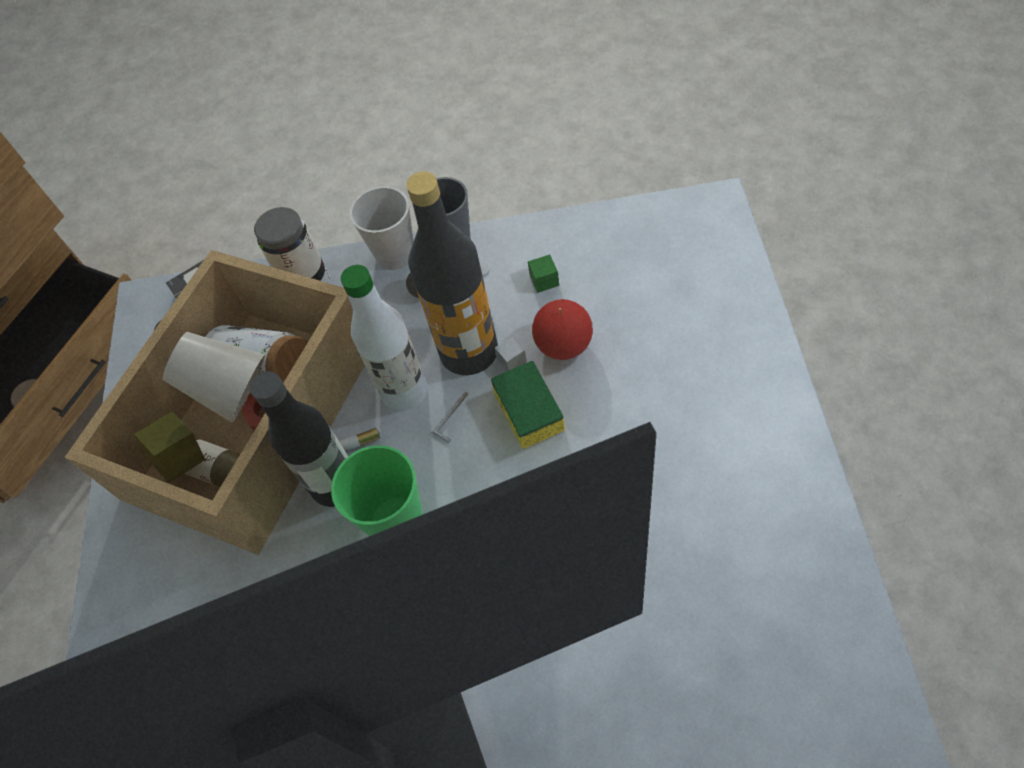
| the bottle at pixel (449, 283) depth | 913 millimetres. |
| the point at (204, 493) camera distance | 1026 millimetres. |
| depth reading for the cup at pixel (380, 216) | 1159 millimetres. |
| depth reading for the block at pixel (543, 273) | 1101 millimetres. |
